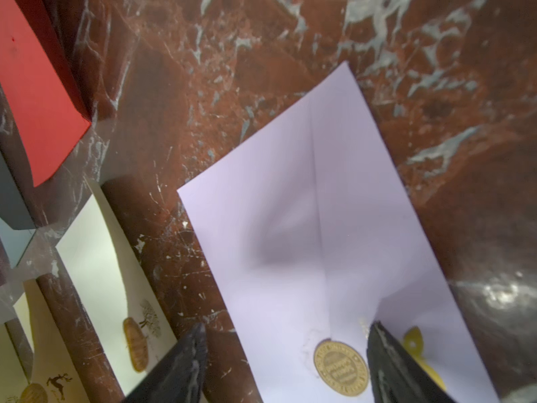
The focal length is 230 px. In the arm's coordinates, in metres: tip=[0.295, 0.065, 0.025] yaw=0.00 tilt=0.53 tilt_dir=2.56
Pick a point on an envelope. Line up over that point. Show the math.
Envelope: at (320, 256)
Where the gripper would land: (303, 307)
Offset right in the picture ≈ 0.007 m
Offset up in the picture ≈ 0.025 m
Picture right, in the arm's axes = (cos(yaw), sin(yaw)) = (cos(0.00), sin(0.00)) = (1.000, 0.000)
Picture up, in the arm's axes = (-sin(yaw), cos(yaw)) = (0.000, 1.000)
Move = offset right × picture right + offset up × picture up = 0.007 × (1.000, 0.000) + 0.025 × (0.000, 1.000) = (0.007, 0.025) m
New position = tip + move = (0.295, 0.065) + (0.007, 0.025) = (0.302, 0.090) m
Length of the move = √(0.007² + 0.025²) = 0.026 m
Lined up before moving (within 0.02 m)? 0.026 ≥ 0.02, so no
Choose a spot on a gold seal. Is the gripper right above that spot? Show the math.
Gold seal: at (340, 365)
Where the gripper would land: (303, 307)
Offset right in the picture ≈ 0.019 m
Offset up in the picture ≈ -0.024 m
Picture right, in the arm's axes = (cos(yaw), sin(yaw)) = (cos(0.00), sin(0.00)) = (1.000, 0.000)
Picture up, in the arm's axes = (-sin(yaw), cos(yaw)) = (0.000, 1.000)
Move = offset right × picture right + offset up × picture up = 0.019 × (1.000, 0.000) + (-0.024) × (0.000, 1.000) = (0.019, -0.024) m
New position = tip + move = (0.295, 0.065) + (0.019, -0.024) = (0.314, 0.041) m
Length of the move = √(0.019² + (-0.024)²) = 0.031 m
Lined up (within 0.02 m)? 0.031 ≥ 0.02, so no
